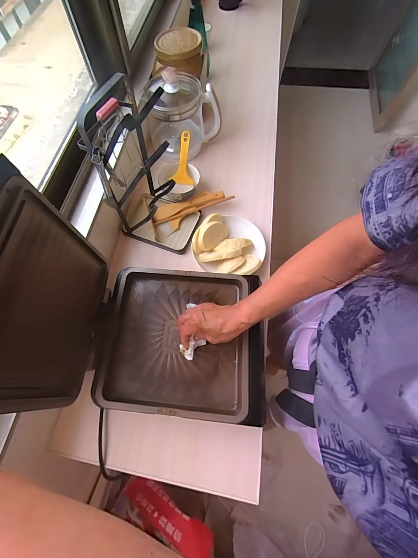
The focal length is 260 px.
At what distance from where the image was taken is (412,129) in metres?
1.582

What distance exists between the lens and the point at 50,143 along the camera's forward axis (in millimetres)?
665

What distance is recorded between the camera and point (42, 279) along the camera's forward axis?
37.0cm

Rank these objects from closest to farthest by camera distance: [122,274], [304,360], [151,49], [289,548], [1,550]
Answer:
[1,550] < [304,360] < [122,274] < [151,49] < [289,548]

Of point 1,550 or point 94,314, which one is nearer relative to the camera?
point 1,550

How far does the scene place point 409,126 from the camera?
157.7 centimetres

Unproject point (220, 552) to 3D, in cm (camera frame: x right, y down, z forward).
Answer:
(2.2, 68.4, 72.0)

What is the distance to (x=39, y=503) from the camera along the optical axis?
0.597 ft

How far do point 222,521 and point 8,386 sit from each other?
2.538 feet

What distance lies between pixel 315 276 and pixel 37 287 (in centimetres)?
40.4

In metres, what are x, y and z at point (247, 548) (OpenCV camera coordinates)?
(0.123, 0.914, 0.983)

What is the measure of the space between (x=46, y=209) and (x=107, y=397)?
0.339m

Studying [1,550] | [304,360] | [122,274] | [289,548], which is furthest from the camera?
[289,548]

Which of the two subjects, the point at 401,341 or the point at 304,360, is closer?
the point at 401,341

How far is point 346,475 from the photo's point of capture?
0.767ft

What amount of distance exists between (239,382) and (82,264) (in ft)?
1.179

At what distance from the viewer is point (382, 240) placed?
29.5 centimetres

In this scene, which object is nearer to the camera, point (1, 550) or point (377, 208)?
point (1, 550)

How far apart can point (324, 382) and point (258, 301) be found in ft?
0.480

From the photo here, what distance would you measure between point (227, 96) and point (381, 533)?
4.671 ft

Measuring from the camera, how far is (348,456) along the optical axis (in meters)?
0.244

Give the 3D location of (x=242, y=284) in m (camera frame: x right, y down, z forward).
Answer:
(0.066, 0.008, 0.558)

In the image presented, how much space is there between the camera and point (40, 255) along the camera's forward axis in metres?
0.353
